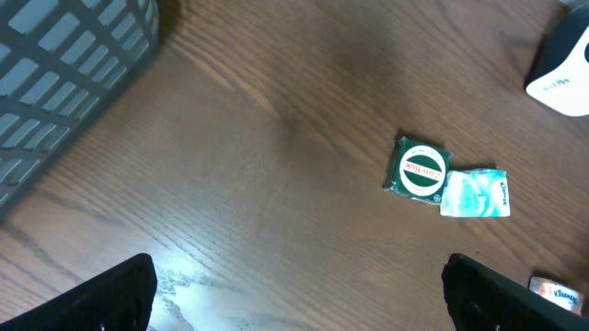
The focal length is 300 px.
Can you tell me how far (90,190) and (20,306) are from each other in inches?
4.95

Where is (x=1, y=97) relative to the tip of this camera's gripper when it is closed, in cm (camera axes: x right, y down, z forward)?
(-17.5, -7.4, 8.1)

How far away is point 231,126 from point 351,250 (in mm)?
194

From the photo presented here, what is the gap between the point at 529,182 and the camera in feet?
1.25

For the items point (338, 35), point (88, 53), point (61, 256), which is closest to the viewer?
point (88, 53)

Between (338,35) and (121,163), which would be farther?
(338,35)

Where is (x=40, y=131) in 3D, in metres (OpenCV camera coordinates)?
(-0.204, -0.027, 0.236)

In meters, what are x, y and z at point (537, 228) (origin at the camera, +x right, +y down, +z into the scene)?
(0.306, 0.079, 0.376)

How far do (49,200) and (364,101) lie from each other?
356 millimetres

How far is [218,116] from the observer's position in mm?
331

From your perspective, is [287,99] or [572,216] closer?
[287,99]

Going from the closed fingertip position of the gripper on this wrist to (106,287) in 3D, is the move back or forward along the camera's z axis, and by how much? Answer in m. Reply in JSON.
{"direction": "back", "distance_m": 0.023}

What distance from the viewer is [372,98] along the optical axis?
1.179 ft

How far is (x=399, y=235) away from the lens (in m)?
0.35

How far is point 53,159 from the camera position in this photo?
295mm

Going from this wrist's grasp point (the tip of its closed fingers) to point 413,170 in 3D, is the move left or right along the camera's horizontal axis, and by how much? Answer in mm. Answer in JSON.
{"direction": "right", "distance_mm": 130}

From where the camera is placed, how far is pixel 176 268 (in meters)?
0.31

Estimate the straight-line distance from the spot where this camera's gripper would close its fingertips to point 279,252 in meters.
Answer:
0.24

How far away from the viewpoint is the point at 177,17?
0.33 metres

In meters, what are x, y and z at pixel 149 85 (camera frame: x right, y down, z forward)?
(-0.160, -0.089, 0.323)

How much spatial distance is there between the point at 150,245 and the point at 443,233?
0.33 m

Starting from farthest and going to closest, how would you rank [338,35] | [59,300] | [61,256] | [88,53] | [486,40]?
[486,40] → [338,35] → [61,256] → [88,53] → [59,300]

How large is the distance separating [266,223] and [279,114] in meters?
0.12

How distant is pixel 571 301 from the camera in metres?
0.37

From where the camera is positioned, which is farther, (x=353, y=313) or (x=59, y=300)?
(x=353, y=313)

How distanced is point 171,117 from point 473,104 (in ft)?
1.20

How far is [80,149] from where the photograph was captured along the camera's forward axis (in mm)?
307
